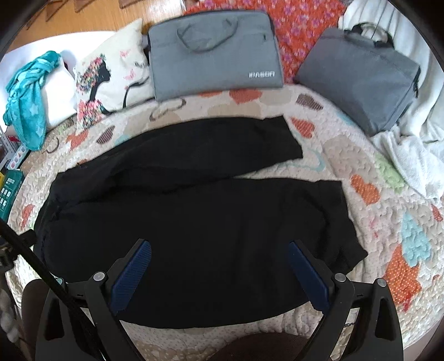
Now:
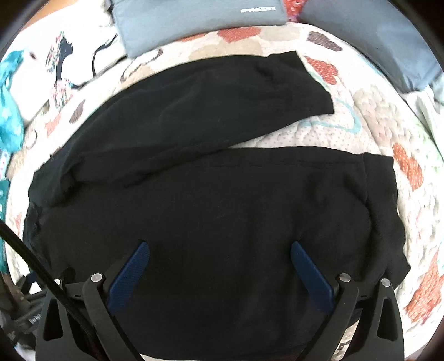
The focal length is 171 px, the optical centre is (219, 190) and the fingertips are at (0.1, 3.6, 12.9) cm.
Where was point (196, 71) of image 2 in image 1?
[212, 125]
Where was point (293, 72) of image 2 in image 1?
[278, 132]
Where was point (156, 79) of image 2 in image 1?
[184, 127]
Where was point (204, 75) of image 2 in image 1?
[219, 129]
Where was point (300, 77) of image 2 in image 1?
[283, 135]
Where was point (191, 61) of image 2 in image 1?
[209, 117]
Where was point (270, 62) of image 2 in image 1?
[264, 124]
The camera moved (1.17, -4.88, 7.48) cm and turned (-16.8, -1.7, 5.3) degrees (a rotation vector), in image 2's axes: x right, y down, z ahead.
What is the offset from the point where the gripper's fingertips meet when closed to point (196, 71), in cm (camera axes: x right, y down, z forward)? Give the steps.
Same point in image 1: (212, 125)
Lens distortion: too large to triangulate
Depth by eye ≈ 16.2 cm
Right of the camera ≈ -2.6 cm
Down from the camera ≈ -13.9 cm
Offset = (right, down, depth) − fingertips = (-2.6, -13.9, 16.2) − (0.1, 3.6, 12.9) = (-2.7, -17.5, 3.3) cm
Would closing now pinch that exact spot? no
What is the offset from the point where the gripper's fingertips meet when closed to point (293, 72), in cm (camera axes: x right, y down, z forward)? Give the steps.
Same point in image 1: (278, 132)
Lens distortion: too large to triangulate
Depth by eye ≈ 14.1 cm
Right of the camera ≈ 8.1 cm
Down from the camera ≈ -12.9 cm
Offset = (right, down, depth) − fingertips = (8.1, -12.9, 14.1) − (0.1, 3.6, 12.9) = (8.0, -16.5, 1.2) cm
Would closing now pinch that exact spot? no
